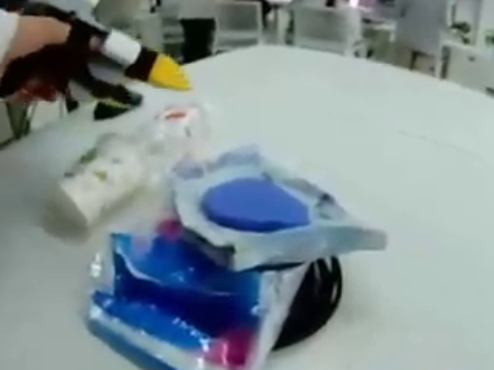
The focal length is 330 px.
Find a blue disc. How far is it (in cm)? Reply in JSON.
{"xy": [250, 204], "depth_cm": 25.5}
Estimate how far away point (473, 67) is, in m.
2.331
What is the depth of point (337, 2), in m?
2.101
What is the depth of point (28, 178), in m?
0.363
